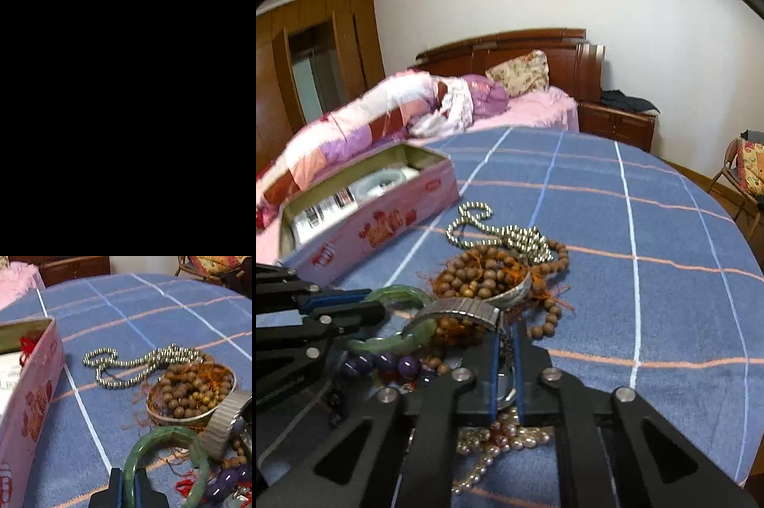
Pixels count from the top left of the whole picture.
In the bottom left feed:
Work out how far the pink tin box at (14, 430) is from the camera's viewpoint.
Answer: From where the picture was taken, the pink tin box at (14, 430) is about 11.3 cm away.
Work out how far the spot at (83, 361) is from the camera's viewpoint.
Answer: From where the picture was taken, the spot at (83, 361) is about 20.7 cm away.
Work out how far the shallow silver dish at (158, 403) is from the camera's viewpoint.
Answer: From where the picture was taken, the shallow silver dish at (158, 403) is about 15.4 cm away.
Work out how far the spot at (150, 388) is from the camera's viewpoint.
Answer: From where the picture was taken, the spot at (150, 388) is about 18.0 cm away.
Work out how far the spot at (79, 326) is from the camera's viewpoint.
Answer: From where the picture was taken, the spot at (79, 326) is about 26.1 cm away.
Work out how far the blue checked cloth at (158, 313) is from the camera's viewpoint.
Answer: From where the picture was taken, the blue checked cloth at (158, 313) is about 27.7 cm away.
